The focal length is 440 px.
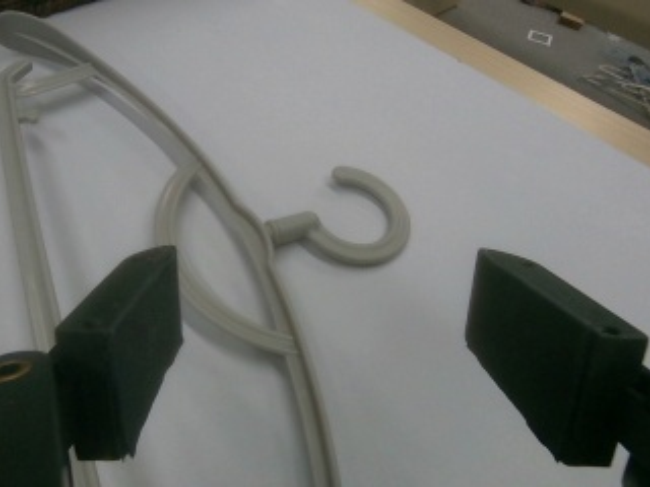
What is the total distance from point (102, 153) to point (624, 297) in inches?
11.55

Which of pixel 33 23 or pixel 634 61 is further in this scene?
pixel 634 61

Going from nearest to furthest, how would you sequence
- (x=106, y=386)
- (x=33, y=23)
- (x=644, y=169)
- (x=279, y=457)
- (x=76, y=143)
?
(x=106, y=386) → (x=279, y=457) → (x=76, y=143) → (x=33, y=23) → (x=644, y=169)

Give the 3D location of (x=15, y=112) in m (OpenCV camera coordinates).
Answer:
(-0.176, -0.075, 0.234)

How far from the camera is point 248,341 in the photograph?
181 mm

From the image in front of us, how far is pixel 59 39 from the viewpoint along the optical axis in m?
0.265

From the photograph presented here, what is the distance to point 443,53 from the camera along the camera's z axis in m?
0.377

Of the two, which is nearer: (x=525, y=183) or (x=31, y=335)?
(x=31, y=335)

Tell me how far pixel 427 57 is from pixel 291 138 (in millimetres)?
164

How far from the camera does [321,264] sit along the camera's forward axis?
22.1 cm

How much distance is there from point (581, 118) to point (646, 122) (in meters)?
1.628

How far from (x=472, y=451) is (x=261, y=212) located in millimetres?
146

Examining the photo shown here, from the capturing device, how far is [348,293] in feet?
0.702

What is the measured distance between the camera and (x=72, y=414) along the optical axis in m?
0.064

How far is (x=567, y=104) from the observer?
40.0cm

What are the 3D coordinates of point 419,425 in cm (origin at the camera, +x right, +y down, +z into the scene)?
(3.8, 7.4, 18.3)

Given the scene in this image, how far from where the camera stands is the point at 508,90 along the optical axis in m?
0.358
